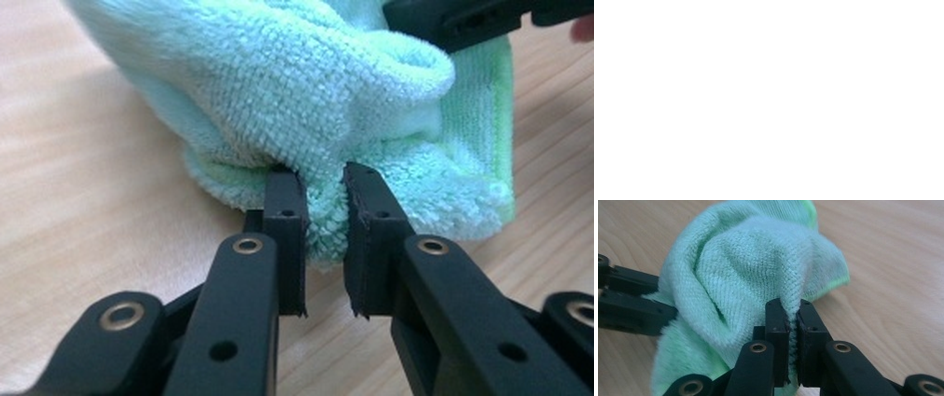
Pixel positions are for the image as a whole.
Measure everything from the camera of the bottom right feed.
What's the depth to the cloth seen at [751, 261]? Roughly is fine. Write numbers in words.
ten centimetres
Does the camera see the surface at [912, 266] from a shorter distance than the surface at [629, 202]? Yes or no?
yes
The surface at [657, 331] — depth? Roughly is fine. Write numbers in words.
ten centimetres
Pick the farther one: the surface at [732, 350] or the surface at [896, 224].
the surface at [896, 224]
